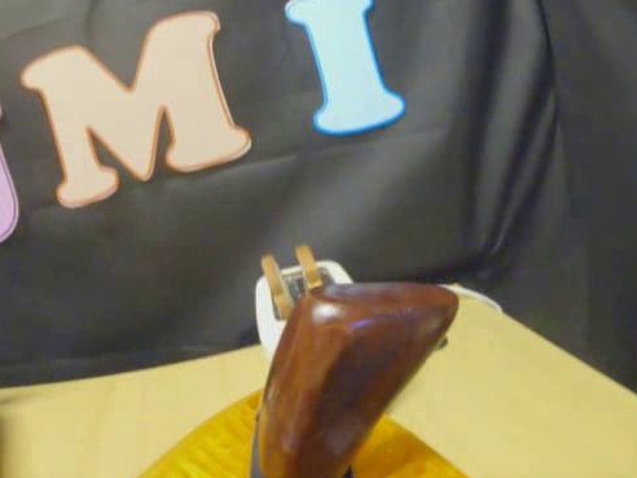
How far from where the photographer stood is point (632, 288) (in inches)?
28.05

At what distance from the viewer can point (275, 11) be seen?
2.147 ft

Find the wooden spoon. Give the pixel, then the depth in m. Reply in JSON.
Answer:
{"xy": [334, 397], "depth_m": 0.070}

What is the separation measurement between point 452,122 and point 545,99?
0.259 m

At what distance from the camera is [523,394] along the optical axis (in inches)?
17.34

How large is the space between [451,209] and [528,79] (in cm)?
35.8

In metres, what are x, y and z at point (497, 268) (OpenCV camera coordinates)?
(0.387, 0.075, 0.841)

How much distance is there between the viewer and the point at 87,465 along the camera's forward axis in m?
0.416

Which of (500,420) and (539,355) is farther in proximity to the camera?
(539,355)

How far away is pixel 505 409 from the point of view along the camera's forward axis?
0.424 m

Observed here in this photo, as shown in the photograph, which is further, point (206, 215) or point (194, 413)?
point (206, 215)

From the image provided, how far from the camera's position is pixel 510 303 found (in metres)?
0.844

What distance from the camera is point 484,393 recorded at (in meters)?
0.465

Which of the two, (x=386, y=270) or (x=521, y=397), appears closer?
(x=521, y=397)

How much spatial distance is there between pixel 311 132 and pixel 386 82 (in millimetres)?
181

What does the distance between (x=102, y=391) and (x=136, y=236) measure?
0.324 metres

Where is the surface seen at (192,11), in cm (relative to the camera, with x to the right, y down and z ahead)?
(-22.2, -46.2, 61.8)

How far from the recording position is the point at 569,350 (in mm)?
882
